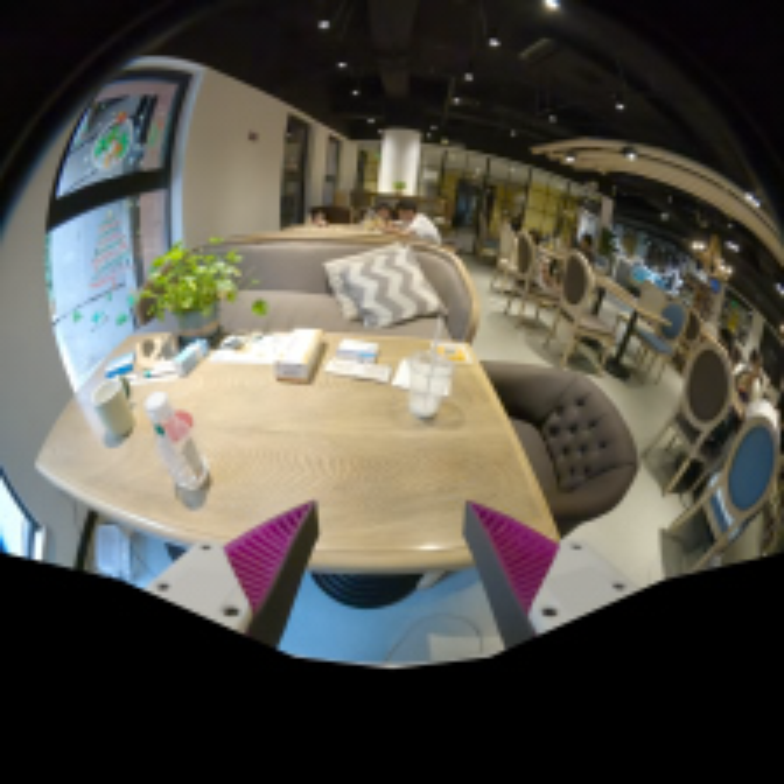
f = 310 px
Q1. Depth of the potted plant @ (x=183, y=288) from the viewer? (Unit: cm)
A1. Approx. 60.5cm.

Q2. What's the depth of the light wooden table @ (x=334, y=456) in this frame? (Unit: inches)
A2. Approx. 19.4in.

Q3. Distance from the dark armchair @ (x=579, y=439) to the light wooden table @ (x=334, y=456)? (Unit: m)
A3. Approx. 0.748m.

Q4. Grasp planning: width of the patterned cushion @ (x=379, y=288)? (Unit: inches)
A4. Approx. 17.0in.

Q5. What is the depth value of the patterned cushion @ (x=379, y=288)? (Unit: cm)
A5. Approx. 138.2cm.

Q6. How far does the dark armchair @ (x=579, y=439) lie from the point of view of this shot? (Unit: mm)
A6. Approx. 813mm.

